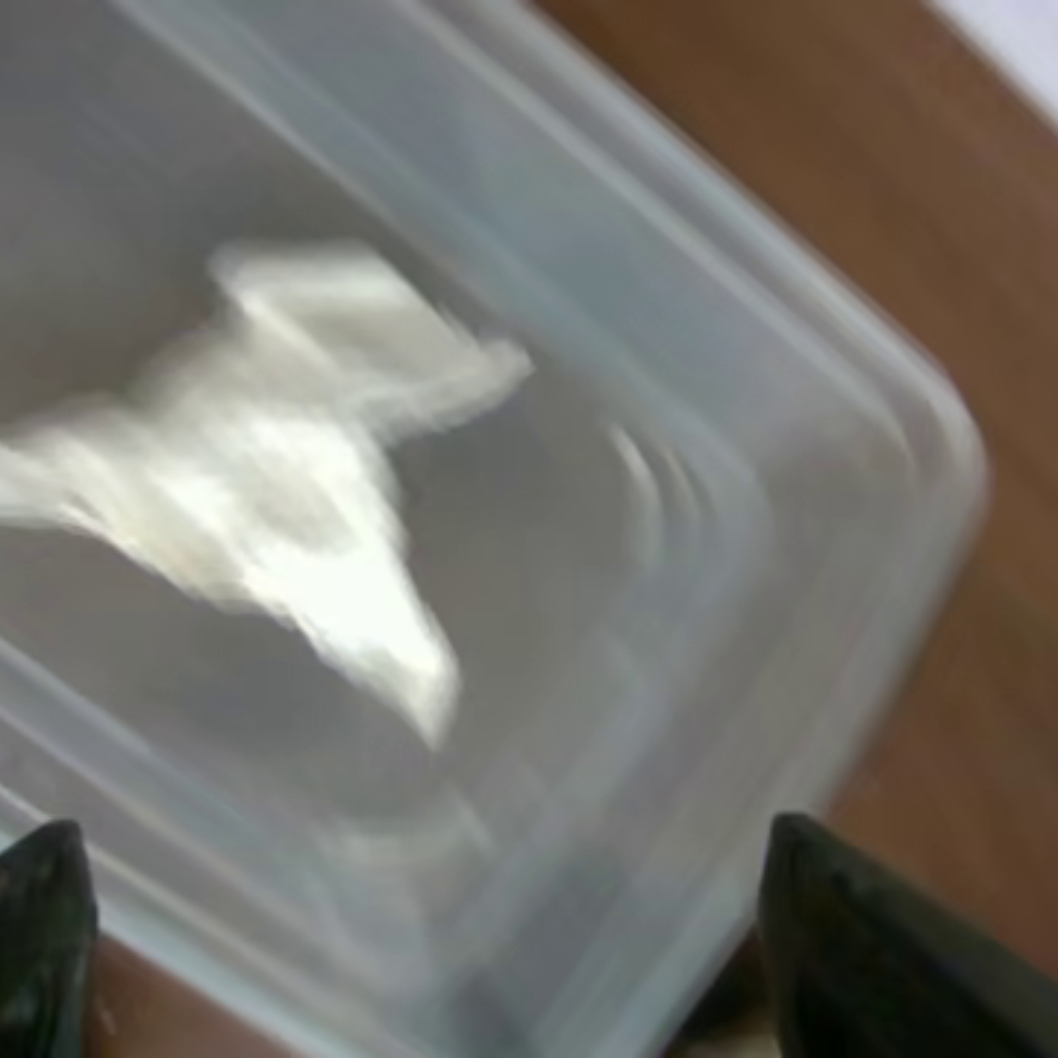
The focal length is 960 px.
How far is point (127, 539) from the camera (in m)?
0.258
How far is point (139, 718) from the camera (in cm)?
27.3
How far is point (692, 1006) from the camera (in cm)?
30.3
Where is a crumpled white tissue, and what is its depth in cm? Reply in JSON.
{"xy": [263, 468], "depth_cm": 25.9}
